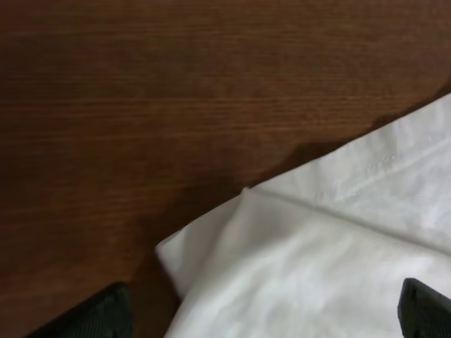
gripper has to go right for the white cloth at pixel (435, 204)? Yes.
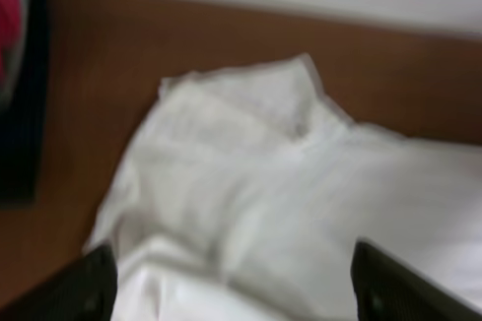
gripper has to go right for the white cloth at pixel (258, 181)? Yes.
